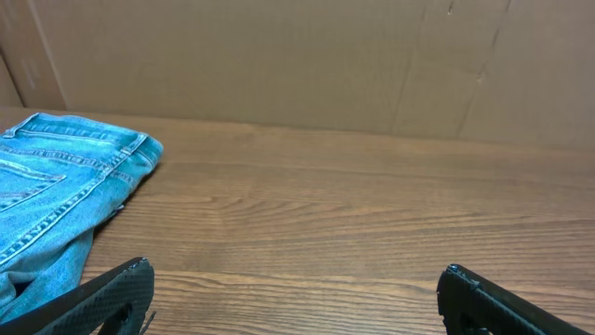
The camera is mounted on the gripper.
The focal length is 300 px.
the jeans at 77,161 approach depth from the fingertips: 254 millimeters
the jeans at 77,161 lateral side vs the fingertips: left
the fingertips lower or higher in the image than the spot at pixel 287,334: higher
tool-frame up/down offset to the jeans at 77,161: 78 millimeters down
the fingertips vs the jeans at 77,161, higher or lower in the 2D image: lower
